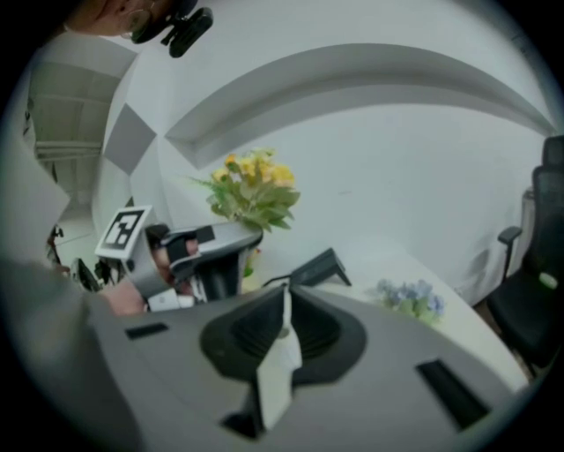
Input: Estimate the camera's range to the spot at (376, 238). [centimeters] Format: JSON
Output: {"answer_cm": 43.3}
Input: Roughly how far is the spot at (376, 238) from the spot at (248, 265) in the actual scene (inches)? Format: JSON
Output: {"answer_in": 19.2}
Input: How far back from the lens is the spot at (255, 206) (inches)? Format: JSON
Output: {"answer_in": 6.8}
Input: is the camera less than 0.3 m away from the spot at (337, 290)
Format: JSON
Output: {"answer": false}
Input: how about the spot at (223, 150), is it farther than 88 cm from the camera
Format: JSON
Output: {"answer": false}
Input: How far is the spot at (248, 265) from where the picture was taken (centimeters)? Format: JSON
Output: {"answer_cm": 48.2}
